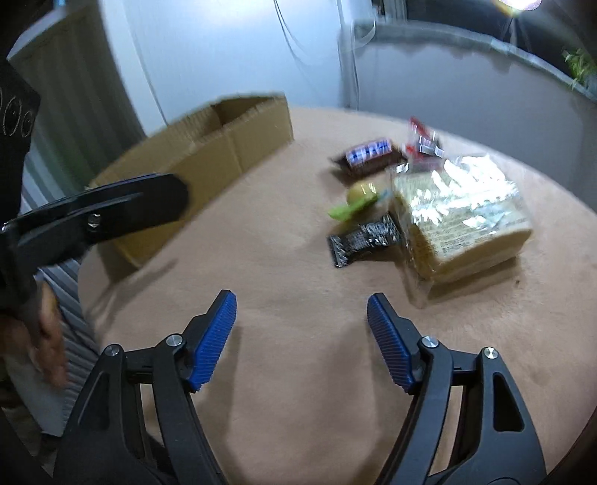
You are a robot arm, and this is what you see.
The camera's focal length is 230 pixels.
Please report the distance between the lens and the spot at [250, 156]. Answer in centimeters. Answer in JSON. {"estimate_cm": 23.9}
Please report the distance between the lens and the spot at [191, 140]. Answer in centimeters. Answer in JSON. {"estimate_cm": 32.0}
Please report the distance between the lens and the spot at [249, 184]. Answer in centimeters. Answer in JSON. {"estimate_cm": 23.2}
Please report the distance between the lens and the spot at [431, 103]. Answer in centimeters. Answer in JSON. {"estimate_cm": 52.5}
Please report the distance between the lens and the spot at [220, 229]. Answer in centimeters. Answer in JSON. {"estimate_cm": 19.3}
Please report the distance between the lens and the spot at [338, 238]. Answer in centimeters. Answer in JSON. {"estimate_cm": 16.3}
